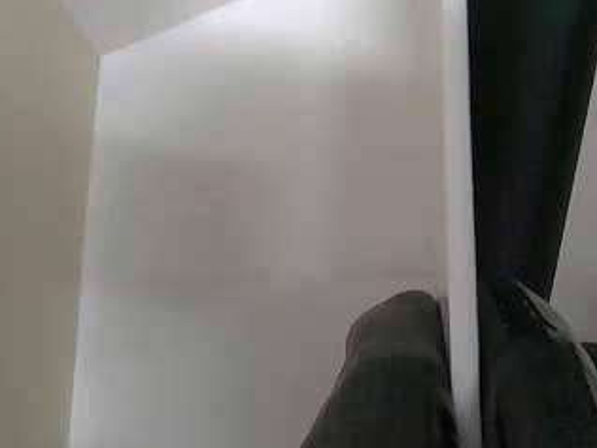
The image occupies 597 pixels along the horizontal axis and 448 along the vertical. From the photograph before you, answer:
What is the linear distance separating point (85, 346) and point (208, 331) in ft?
0.07

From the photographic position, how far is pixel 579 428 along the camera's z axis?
0.06 m

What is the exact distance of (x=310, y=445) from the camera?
2.70 inches

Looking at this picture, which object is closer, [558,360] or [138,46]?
[558,360]

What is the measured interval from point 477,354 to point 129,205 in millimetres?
92

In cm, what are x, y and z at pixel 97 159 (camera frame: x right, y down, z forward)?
(-3.8, -1.2, 15.5)

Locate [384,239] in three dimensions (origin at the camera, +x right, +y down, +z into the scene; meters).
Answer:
(0.016, 0.003, 0.139)

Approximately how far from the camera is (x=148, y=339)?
13.7cm

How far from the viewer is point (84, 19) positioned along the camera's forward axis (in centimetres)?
16.0

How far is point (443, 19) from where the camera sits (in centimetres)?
8.3

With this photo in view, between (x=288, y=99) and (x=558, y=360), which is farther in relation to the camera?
(x=288, y=99)

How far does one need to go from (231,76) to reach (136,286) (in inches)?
1.79

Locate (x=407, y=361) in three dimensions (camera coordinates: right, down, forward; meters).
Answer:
(0.010, 0.013, 0.073)

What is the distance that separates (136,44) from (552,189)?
0.289 feet

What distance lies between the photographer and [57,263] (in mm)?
140

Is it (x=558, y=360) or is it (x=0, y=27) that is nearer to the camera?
(x=558, y=360)

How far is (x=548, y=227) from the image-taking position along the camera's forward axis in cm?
13.8

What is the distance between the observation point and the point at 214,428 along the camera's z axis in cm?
12.9

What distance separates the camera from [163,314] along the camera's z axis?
0.14m

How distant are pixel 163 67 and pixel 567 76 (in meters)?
0.08

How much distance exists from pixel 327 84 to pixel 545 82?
41 mm
